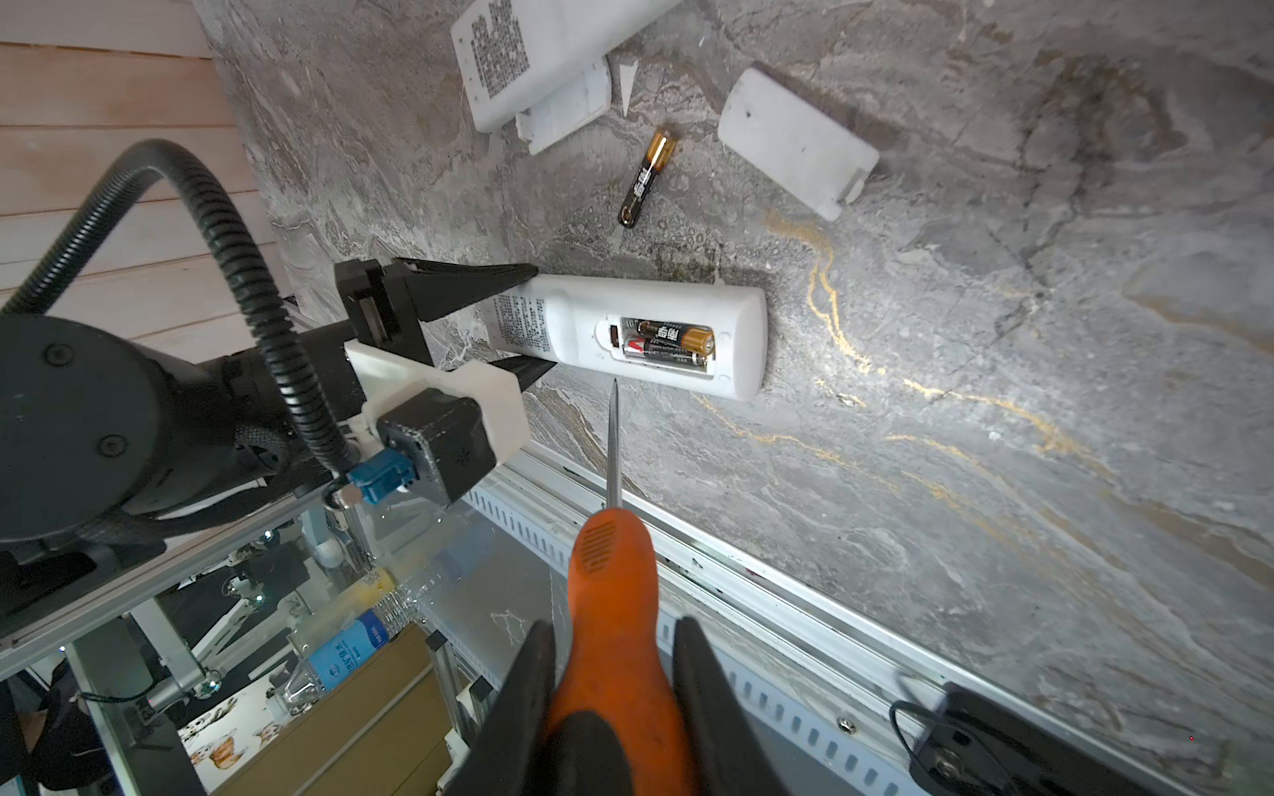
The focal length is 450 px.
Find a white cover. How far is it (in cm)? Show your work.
Location: (794, 149)
Endpoints: (726, 99), (860, 190)
Span in pixels = √((860 - 726)² + (190 - 99)²) = 162 px
Real span ≈ 6.1 cm
Depth = focal length · real span / span in pixels = 450 · 6.1 / 162 = 16.9 cm
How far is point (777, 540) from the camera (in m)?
0.24
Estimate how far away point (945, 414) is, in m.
0.17
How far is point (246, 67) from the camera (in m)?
0.43
